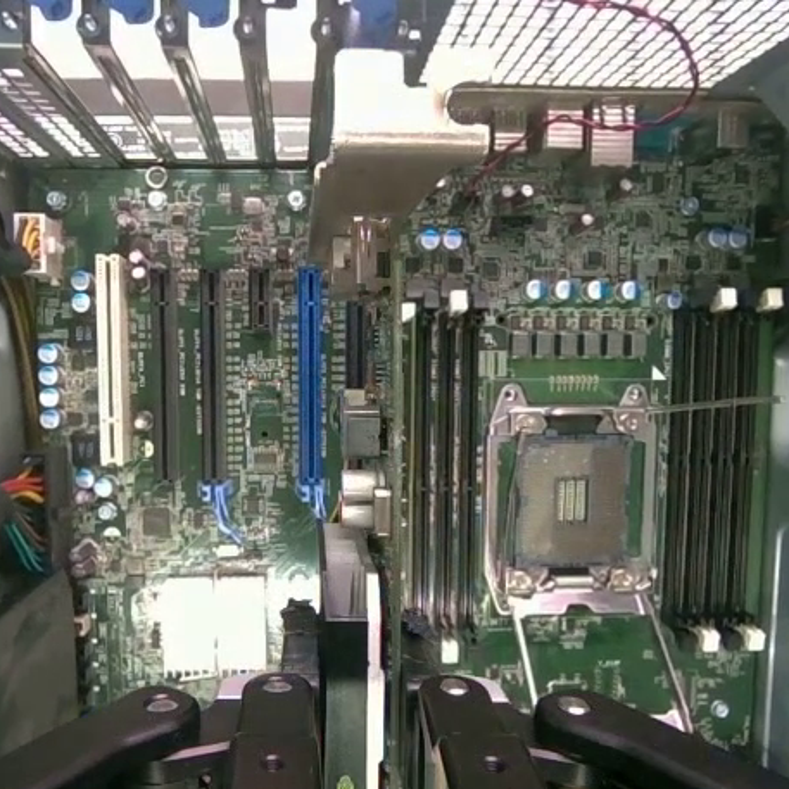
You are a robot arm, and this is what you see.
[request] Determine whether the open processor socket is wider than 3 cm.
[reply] yes
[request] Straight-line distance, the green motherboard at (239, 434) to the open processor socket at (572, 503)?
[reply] Straight line: 14.8 cm.
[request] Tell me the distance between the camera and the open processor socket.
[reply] Looks like 29.8 cm.
